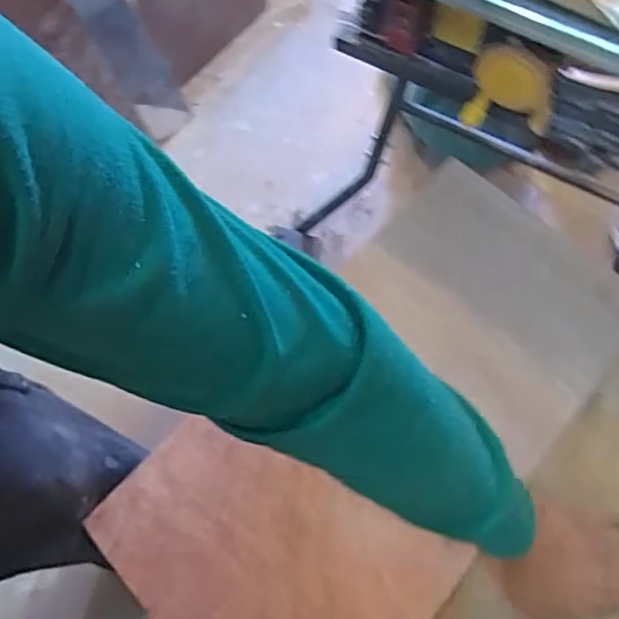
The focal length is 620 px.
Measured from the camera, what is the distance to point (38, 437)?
0.65 meters

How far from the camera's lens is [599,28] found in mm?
534

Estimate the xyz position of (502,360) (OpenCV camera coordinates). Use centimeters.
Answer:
(22.4, 5.1, 71.9)

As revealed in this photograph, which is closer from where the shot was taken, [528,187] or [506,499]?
[506,499]

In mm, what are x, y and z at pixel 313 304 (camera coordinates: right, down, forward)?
(3, -6, 333)

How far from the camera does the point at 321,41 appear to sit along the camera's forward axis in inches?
64.67

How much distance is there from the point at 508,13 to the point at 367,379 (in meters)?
0.45

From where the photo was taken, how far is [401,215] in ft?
2.60

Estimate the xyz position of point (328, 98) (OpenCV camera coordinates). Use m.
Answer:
(0.052, -0.565, 1.566)

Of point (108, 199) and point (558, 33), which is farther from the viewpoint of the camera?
point (558, 33)

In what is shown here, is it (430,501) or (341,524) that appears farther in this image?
(341,524)

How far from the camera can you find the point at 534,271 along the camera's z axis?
0.77 meters

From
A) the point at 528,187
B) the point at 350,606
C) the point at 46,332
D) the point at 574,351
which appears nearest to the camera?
the point at 46,332

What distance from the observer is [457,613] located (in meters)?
0.66

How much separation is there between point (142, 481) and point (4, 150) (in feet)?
1.88

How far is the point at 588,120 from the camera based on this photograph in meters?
0.79

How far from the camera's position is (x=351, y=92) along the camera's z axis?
1.54m

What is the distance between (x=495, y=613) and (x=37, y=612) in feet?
2.77

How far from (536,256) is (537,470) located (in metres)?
0.26

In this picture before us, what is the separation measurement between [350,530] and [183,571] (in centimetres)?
16.7

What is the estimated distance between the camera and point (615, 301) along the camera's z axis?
0.74 m

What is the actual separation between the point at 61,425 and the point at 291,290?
1.478 ft

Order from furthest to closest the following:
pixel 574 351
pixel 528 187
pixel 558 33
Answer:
pixel 528 187 > pixel 574 351 > pixel 558 33
